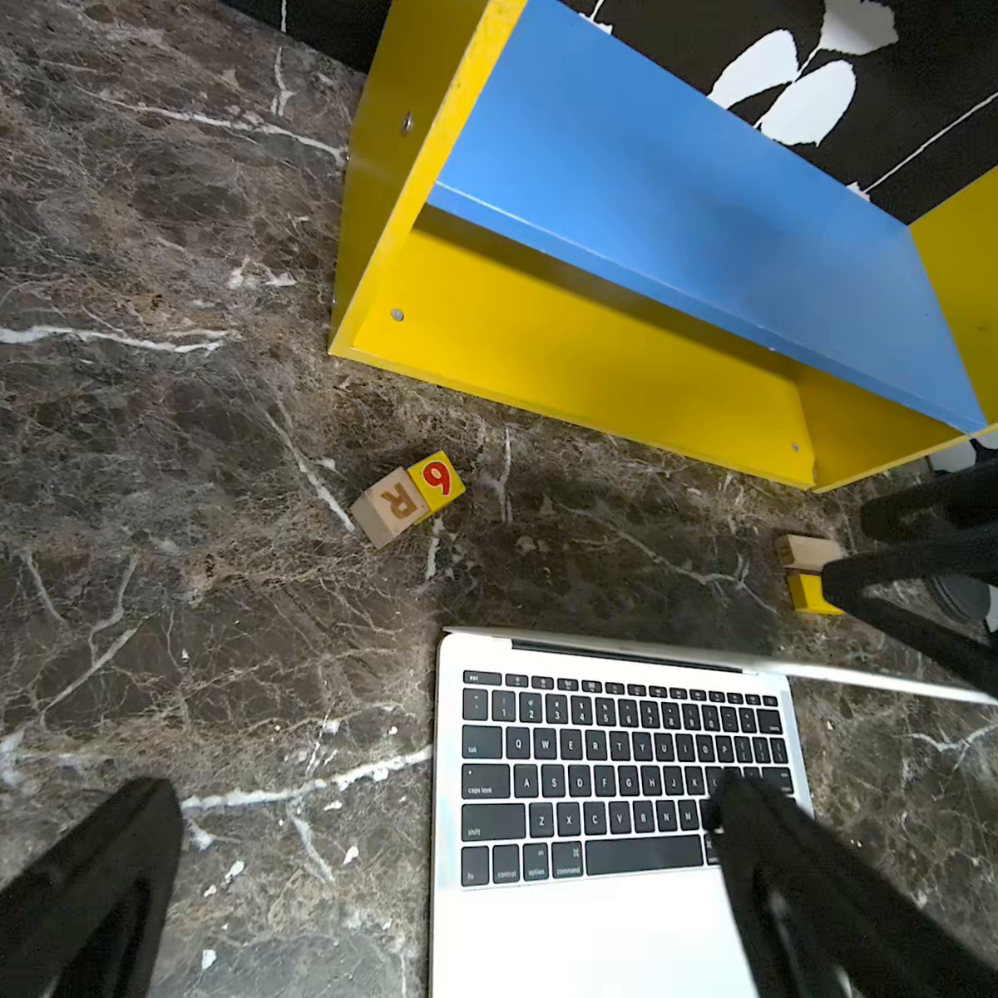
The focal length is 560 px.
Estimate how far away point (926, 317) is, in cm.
46.5
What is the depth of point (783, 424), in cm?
56.1
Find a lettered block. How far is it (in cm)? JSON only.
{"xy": [389, 507], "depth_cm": 31.6}
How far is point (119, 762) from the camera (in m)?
0.248
